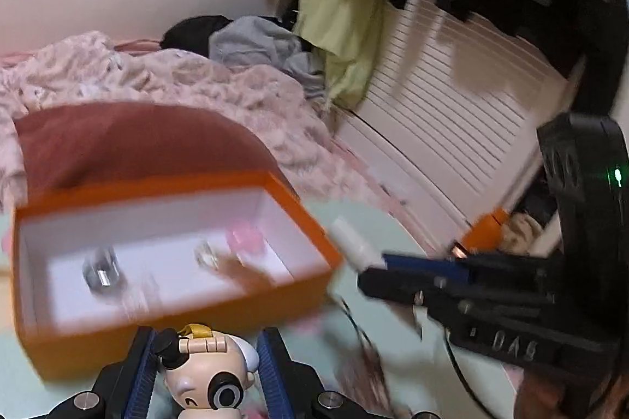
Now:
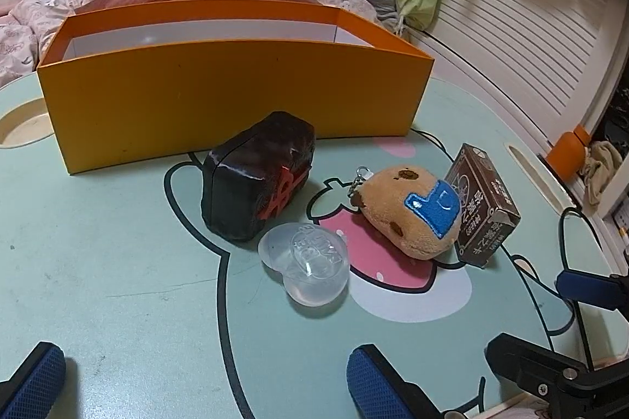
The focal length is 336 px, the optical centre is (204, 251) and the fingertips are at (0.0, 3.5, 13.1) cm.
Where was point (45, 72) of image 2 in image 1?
[20, 326]
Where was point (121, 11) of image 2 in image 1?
[66, 194]
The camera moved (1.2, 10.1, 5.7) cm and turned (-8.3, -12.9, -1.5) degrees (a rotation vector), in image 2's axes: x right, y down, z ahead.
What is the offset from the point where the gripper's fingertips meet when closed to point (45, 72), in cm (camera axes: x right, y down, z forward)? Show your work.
Same point in image 1: (20, 326)
Lens distortion: too large to triangulate
Depth ≈ 12.6 cm
Right of the camera ≈ -7.3 cm
Down from the camera ≈ -8.2 cm
From the fingertips = (right, down, depth) - fingertips = (-7.3, -8.2, 12.6) - (0.0, 3.5, 13.1) = (-7.3, -11.7, -0.5) cm
If I closed now, would that point be between the fingertips? no
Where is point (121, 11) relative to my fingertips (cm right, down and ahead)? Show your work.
Same point in image 1: (66, 194)
Lens distortion: too large to triangulate
Depth ≈ 20.4 cm
Right of the camera ≈ -6.4 cm
Down from the camera ≈ -18.5 cm
From the fingertips = (right, down, depth) - fingertips = (-6.4, -18.5, 20.4) - (0.0, 3.5, 13.1) = (-6.4, -22.0, 7.3) cm
If I closed now, would that point be between the fingertips? no
